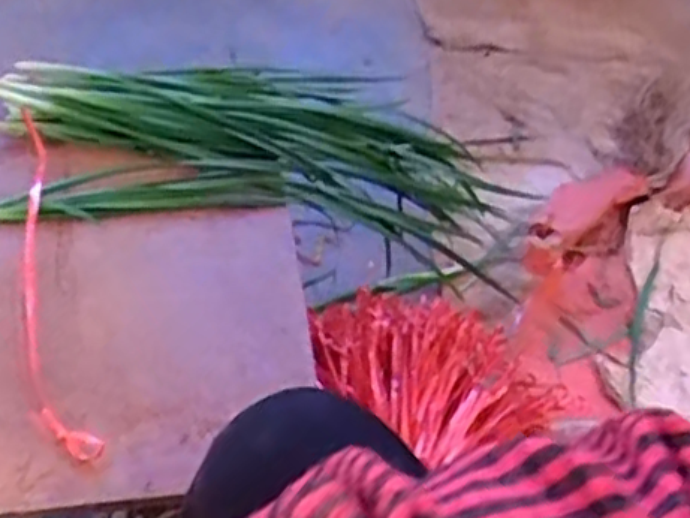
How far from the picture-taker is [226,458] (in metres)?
0.480

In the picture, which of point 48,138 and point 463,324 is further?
point 463,324

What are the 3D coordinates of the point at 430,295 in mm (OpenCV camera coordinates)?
(103, 44, 1108)

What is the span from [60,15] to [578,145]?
0.893m

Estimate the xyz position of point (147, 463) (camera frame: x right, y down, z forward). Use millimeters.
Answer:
(-125, 129, 575)

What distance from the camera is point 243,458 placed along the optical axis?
0.477 metres

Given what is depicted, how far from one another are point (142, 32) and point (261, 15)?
11.27 inches

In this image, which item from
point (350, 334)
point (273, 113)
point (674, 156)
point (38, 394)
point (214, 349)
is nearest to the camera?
point (38, 394)

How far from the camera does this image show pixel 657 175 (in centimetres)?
153.4

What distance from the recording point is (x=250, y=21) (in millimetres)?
1678

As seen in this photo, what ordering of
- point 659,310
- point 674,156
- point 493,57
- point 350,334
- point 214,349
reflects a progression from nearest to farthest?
point 214,349, point 350,334, point 659,310, point 674,156, point 493,57

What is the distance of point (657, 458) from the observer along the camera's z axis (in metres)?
0.275

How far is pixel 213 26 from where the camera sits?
63.12 inches

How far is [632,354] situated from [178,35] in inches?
35.40

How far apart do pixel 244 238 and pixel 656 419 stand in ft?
1.597

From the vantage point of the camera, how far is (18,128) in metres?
0.767

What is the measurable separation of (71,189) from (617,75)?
55.41 inches

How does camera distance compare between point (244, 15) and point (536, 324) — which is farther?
point (244, 15)

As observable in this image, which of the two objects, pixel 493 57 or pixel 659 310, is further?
pixel 493 57

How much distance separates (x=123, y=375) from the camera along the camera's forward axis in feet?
2.066

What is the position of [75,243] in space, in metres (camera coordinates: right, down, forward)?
(-0.208, -0.012, 0.700)

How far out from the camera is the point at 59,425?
576 millimetres

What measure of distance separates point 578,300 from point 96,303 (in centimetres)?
79.8
